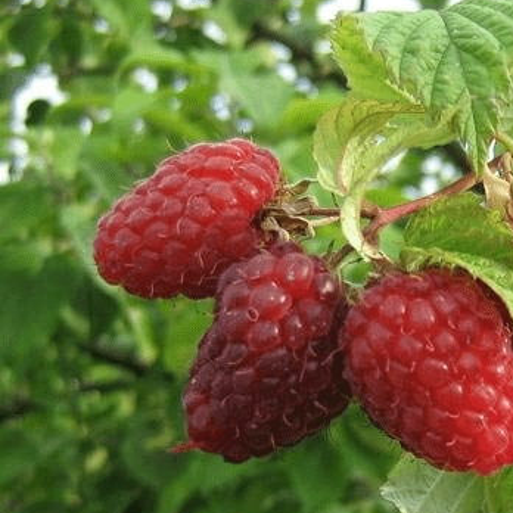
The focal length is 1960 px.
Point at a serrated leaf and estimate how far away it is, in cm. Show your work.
Position in the image: (435, 61)
Endpoints: (333, 46), (506, 71)
Apparent span = √((506 - 333)² + (71 - 46)²) = 175 px
True span ≈ 1.9 cm
Distance from the camera = focal length · true span / apparent span = 1960 · 1.9 / 175 = 21.3 cm
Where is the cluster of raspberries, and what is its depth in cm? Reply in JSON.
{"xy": [378, 338], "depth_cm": 21.0}
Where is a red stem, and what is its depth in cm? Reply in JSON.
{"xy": [494, 164], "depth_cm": 23.3}
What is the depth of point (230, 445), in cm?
21.8
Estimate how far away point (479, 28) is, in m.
0.217
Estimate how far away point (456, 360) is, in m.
0.212
